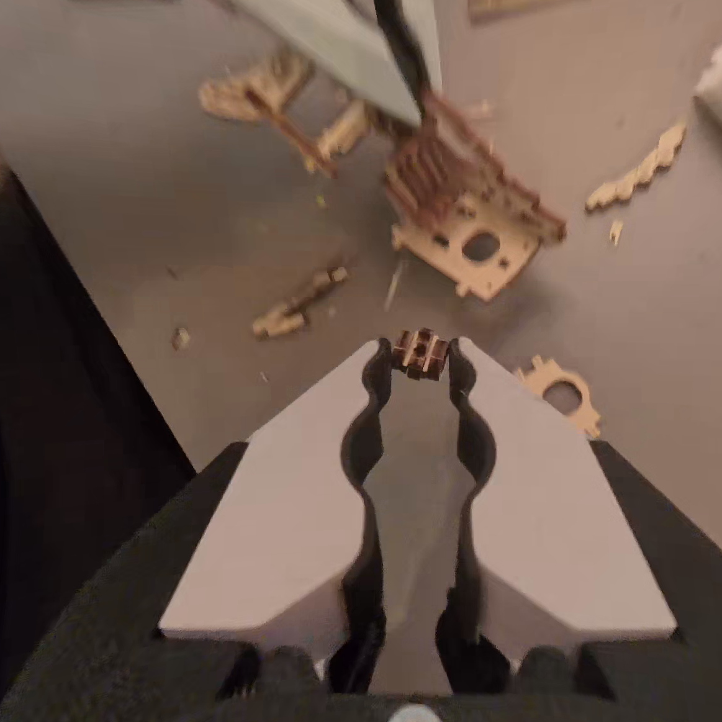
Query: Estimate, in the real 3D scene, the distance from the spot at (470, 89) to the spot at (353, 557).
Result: 207 mm
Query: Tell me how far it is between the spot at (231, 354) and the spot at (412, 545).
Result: 119 mm
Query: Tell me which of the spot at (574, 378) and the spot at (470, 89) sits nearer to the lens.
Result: the spot at (574, 378)
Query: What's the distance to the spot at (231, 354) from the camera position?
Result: 237 mm
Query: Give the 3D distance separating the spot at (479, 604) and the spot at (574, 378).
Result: 116 mm
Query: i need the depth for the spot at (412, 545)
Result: 180 mm
